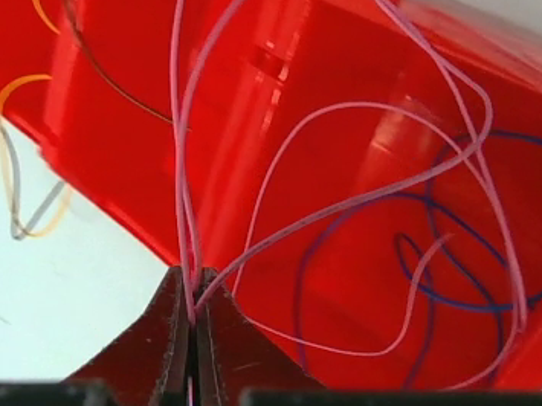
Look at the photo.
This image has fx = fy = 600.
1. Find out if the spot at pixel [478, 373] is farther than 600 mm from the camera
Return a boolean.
false
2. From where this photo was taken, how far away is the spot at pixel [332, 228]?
282 mm
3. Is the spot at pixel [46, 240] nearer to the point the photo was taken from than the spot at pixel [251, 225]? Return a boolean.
false
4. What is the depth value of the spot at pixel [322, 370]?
264 mm
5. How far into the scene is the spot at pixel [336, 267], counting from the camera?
287 mm
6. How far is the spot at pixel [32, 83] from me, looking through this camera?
397 mm
